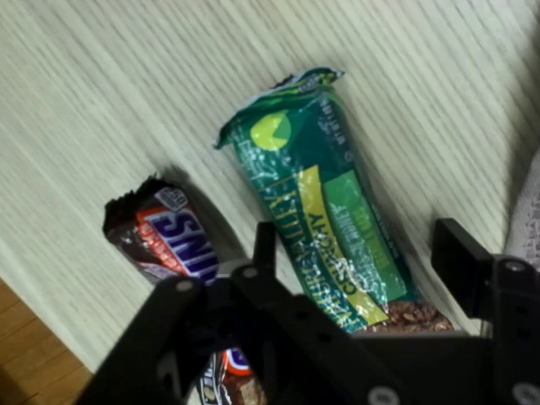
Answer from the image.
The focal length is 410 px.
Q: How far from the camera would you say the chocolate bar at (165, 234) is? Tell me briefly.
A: Roughly 5.9 inches from the viewpoint.
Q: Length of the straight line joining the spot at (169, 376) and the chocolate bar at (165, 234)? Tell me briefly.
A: About 2.6 inches, straight-line.
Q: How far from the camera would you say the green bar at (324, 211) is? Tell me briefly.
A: The depth is 5.7 inches.
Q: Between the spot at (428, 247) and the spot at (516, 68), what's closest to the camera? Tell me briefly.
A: That would be the spot at (516, 68).
